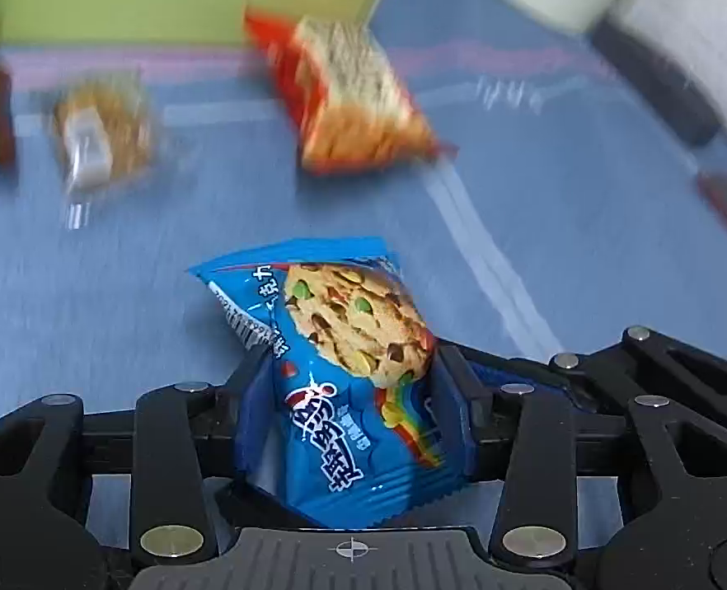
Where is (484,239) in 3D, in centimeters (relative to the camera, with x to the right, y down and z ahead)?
(5.7, -2.6, 28.5)

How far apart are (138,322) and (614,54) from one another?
0.515m

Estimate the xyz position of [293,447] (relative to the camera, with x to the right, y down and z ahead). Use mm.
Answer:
(-16, 35, 136)

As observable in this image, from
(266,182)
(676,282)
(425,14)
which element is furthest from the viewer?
(425,14)

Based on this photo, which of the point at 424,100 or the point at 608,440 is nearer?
the point at 608,440

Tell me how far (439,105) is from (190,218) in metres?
0.183

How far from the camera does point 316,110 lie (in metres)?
0.240

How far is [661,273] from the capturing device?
332 millimetres

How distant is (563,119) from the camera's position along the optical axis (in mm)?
404

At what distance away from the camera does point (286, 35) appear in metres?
0.254

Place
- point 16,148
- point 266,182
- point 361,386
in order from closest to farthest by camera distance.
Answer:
1. point 361,386
2. point 16,148
3. point 266,182

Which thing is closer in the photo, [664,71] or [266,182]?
[266,182]

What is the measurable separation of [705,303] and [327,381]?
0.952 feet

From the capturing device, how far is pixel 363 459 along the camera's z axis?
0.139 m

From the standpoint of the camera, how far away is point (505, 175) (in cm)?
32.7

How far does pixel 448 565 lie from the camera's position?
0.202 feet

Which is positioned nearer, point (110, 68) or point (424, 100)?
point (110, 68)

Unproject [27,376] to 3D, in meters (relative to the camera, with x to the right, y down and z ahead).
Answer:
(-0.099, 0.027, 0.163)

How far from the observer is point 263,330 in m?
0.146

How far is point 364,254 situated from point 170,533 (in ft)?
0.367

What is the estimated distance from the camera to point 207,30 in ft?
0.924

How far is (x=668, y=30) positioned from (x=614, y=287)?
39.0 centimetres

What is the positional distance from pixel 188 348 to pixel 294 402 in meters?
0.070
